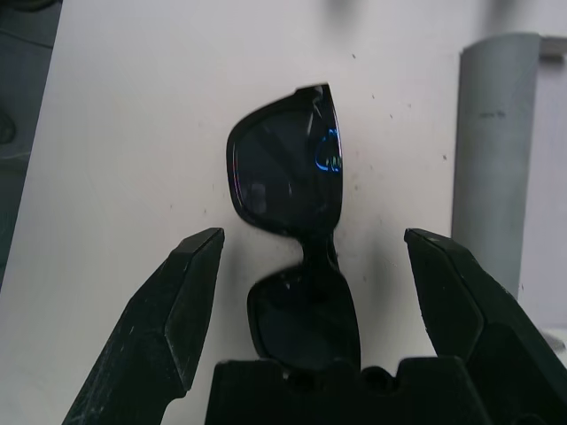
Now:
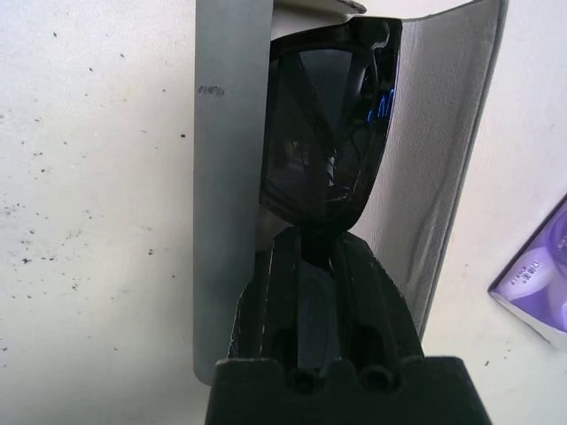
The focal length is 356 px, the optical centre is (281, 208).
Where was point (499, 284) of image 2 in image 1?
out of view
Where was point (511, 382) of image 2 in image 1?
out of view
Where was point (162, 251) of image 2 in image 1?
hidden
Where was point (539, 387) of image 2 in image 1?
out of view
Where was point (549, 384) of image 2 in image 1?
out of view
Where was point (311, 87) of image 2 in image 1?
moved
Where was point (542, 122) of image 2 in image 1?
out of view
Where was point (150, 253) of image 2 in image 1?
hidden
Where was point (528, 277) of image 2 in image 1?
out of view
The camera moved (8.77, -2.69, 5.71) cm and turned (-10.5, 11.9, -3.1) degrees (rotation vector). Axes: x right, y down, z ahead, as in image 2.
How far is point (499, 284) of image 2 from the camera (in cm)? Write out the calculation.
In image 1: out of view, so can't triangulate
Depth ≈ 22.0 cm
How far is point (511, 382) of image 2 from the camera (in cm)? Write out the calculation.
In image 1: out of view, so can't triangulate
Depth ≈ 27.8 cm
